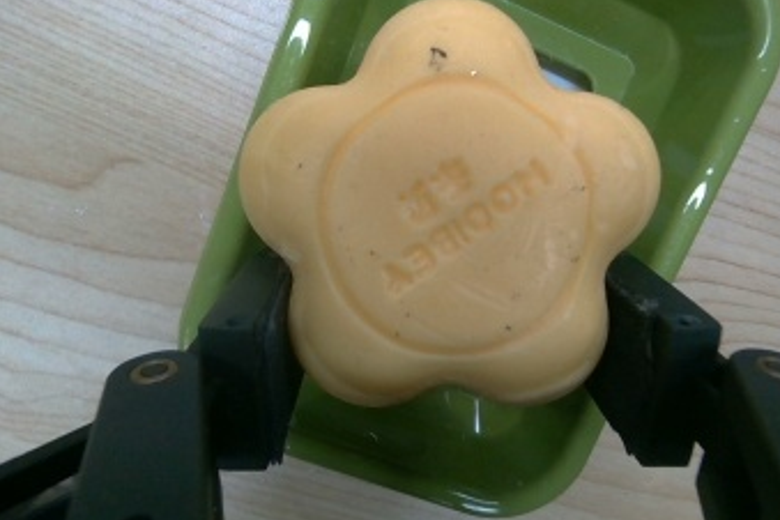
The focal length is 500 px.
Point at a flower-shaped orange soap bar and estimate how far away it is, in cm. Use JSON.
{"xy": [452, 182], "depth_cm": 6.9}
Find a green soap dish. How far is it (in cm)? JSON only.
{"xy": [673, 49], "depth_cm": 11.6}
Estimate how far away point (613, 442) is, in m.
0.150
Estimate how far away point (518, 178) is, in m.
0.069
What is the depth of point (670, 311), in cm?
7.4
